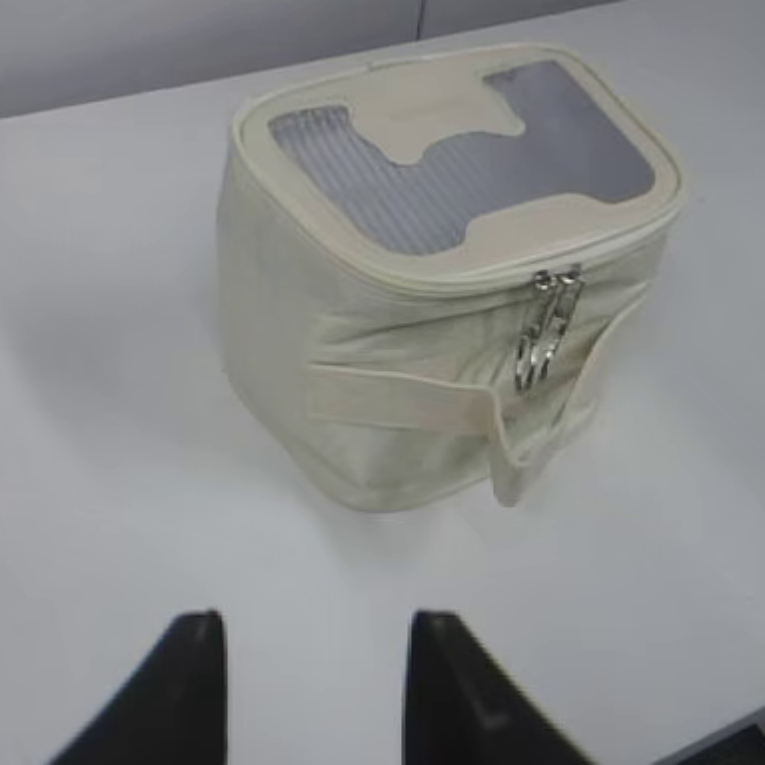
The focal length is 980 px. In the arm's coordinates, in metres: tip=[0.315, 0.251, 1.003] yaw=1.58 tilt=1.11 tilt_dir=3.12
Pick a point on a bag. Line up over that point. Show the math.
Bag: at (444, 288)
Where the gripper would land: below the picture
Offset right in the picture: about 0.058 m
Offset up in the picture: about 0.224 m
Picture right, in the arm's axes = (cos(yaw), sin(yaw)) = (cos(1.58), sin(1.58)) = (-0.009, 1.000)
Picture up, in the arm's axes = (-sin(yaw), cos(yaw)) = (-1.000, -0.009)
Move = offset right * picture right + offset up * picture up = 0.058 * (-0.009, 1.000) + 0.224 * (-1.000, -0.009) = (-0.225, 0.056) m
Target = tip + move = (0.315, 0.251) + (-0.225, 0.056) = (0.090, 0.307) m
Length of the move = sqrt((-0.225)^2 + 0.056^2) = 0.232 m
Lined up before the move (within 0.02 m)? 0.232 >= 0.02, so no
